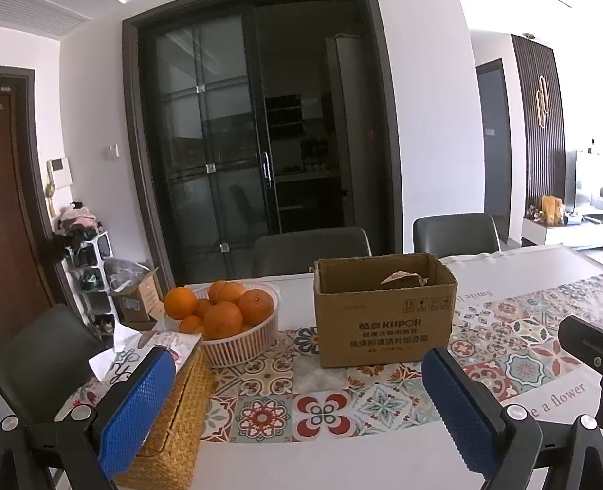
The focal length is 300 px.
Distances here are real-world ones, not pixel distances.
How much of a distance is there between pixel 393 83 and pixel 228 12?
1.091m

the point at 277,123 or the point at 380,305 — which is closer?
the point at 380,305

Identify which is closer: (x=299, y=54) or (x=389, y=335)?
(x=389, y=335)

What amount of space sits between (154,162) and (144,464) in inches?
70.82

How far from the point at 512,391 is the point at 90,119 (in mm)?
2306

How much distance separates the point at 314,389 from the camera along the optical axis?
45.3cm

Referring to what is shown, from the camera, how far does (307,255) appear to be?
92.2 centimetres

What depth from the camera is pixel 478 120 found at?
4.941 feet

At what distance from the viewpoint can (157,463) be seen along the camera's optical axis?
0.242m

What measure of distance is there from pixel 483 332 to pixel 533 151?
286.4 centimetres

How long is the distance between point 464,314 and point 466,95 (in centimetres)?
151.9

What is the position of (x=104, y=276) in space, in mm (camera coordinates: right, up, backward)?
(-1245, -180, -1591)

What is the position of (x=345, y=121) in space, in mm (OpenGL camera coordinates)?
(273, 772, -1750)

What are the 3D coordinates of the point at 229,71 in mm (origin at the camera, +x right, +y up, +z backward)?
(-419, 1036, -1526)

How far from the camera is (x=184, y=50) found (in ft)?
4.788

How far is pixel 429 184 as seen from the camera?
5.368ft

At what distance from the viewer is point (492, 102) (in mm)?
2673

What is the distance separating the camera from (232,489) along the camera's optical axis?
0.908 feet

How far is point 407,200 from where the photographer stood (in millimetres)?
1664

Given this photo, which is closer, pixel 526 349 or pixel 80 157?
pixel 526 349

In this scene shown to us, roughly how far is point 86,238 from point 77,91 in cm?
102.7

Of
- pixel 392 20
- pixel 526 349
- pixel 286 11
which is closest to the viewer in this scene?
pixel 526 349

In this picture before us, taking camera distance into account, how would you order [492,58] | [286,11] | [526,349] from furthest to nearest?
[492,58] → [286,11] → [526,349]
